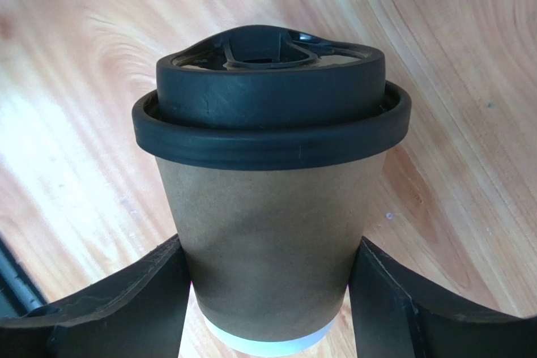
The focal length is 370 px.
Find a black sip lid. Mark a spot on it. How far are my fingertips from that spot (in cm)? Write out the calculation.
Where the fingertips would meet: pixel (265, 244), depth ~ 14.9 cm
Black sip lid: pixel (275, 99), depth ~ 8.4 cm
Ahead = object depth - fingertip depth = 8.4 - 14.9 = -6.5 cm
Right of the fingertips ~ 0.3 cm
Down from the fingertips ~ -4.1 cm
Distance = sqrt(ahead**2 + right**2 + down**2) = sqrt((-6.5)**2 + 0.3**2 + (-4.1)**2) = 7.7 cm
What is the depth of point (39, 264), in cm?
27.0
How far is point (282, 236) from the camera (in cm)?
10.2
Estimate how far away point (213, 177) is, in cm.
9.2
